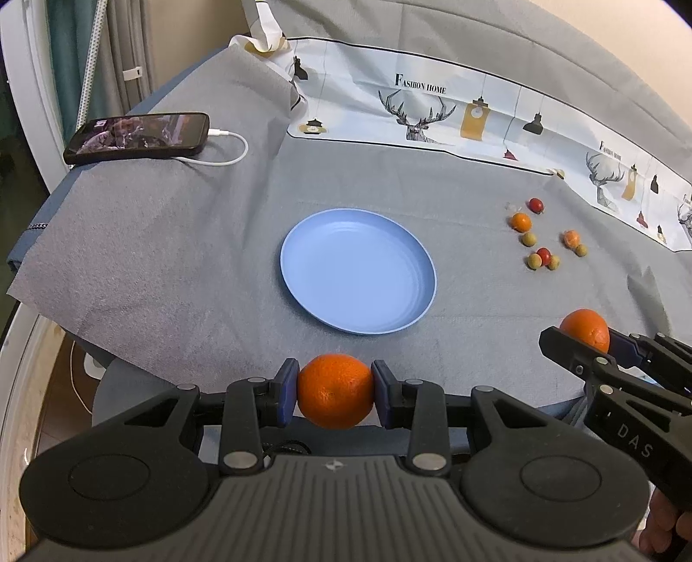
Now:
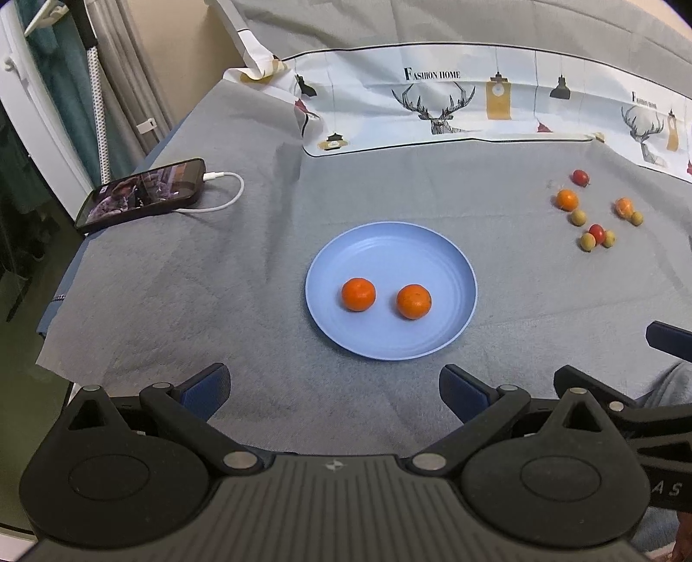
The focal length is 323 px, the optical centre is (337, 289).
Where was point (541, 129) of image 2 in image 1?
[507, 155]
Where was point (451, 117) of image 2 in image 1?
[426, 127]
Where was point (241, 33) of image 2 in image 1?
[259, 4]
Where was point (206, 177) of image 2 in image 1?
[210, 133]
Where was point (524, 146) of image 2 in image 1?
[489, 167]
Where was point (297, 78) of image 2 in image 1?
[295, 59]
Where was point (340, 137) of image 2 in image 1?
[319, 124]
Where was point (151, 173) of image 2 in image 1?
[156, 117]
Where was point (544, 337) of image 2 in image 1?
[489, 335]
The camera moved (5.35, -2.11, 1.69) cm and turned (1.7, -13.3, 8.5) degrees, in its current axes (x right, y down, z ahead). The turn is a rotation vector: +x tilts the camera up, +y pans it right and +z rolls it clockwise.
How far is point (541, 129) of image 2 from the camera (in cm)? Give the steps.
Match in image 1: (507, 155)
Lens distortion: too large to triangulate
Depth by eye ≈ 55.7 cm
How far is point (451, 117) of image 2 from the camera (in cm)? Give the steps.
Match in image 1: (426, 127)
Lens distortion: too large to triangulate
Depth by eye ≈ 62.0 cm
